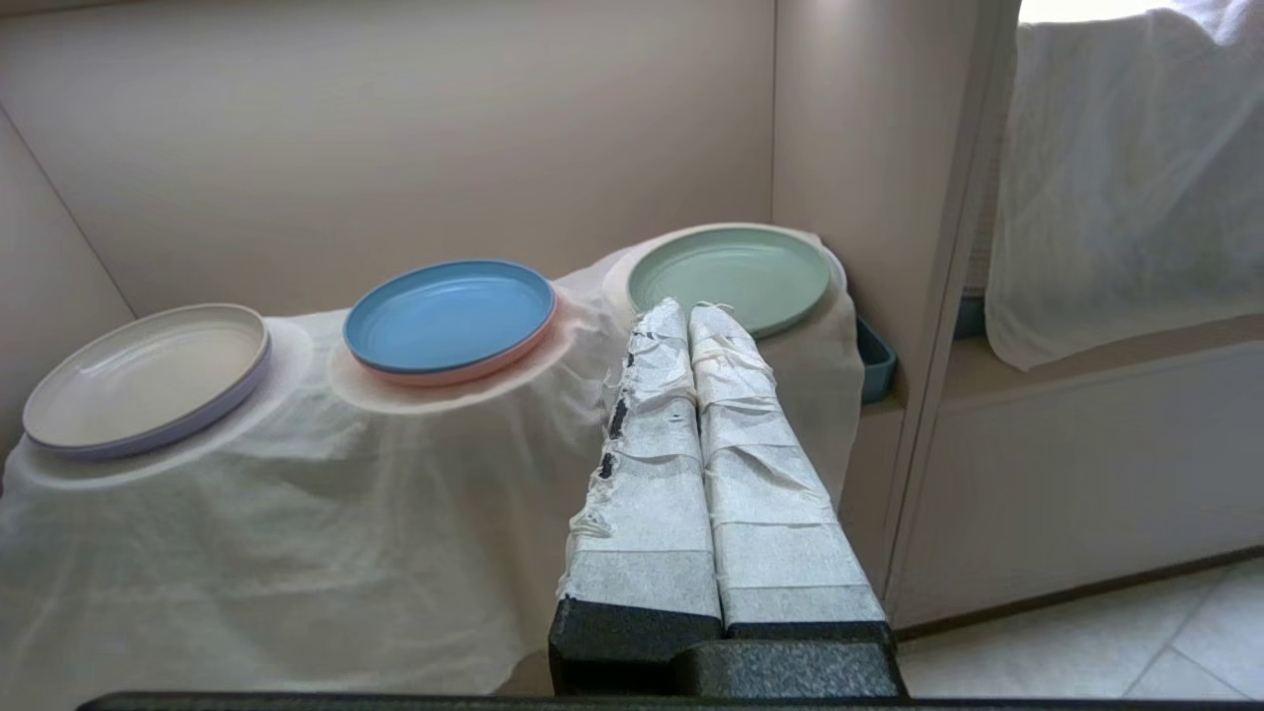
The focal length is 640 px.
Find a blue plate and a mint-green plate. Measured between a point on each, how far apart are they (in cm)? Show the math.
Blue plate: pixel (454, 312), depth ≈ 64.9 cm
Mint-green plate: pixel (748, 268), depth ≈ 68.3 cm
Offset in the image plane ≈ 30.6 cm
Depth offset = 68.3 - 64.9 = 3.4 cm
Distance = sqrt(offset in the image plane^2 + depth offset^2) = sqrt(30.6^2 + 3.4^2) = 30.8 cm
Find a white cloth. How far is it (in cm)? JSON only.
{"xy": [1130, 220], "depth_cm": 63.3}
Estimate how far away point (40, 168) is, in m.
0.69
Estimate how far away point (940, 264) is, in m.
0.51
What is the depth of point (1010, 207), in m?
0.60
